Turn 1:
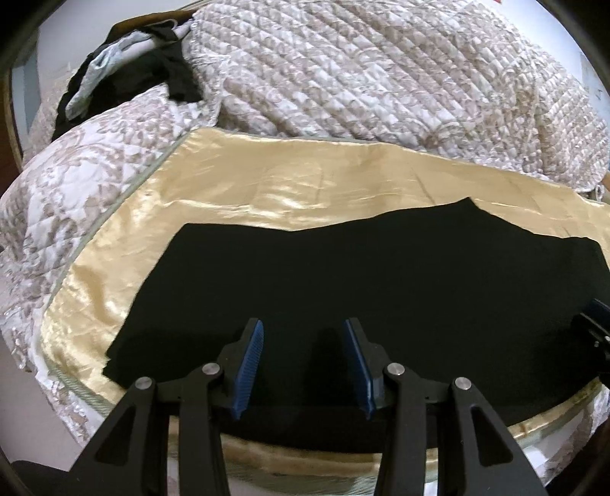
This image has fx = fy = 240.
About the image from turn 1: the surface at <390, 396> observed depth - 65 millimeters
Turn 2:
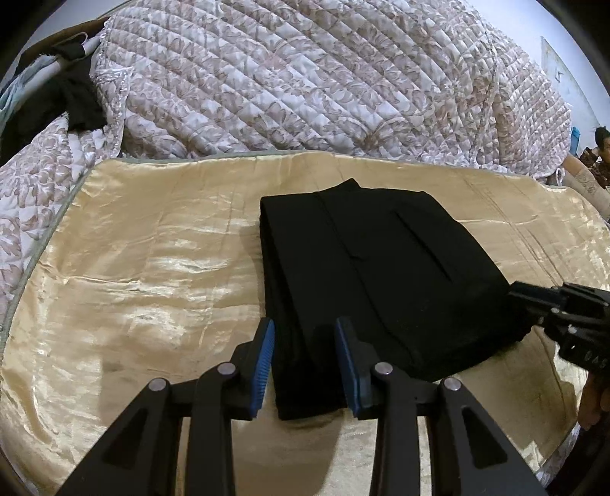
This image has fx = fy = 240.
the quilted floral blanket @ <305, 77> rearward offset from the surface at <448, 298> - 177 millimeters
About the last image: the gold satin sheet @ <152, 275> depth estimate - 182 millimeters
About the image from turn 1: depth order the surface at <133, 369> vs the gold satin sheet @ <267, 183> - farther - the gold satin sheet @ <267, 183>
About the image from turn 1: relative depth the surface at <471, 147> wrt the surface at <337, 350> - 265 millimeters
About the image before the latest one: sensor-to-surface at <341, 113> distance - 398 millimeters
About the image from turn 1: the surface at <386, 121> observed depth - 393 millimeters
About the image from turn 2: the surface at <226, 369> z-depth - 74 millimeters
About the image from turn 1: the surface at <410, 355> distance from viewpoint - 119 millimeters
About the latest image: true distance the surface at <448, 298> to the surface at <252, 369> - 130 millimeters
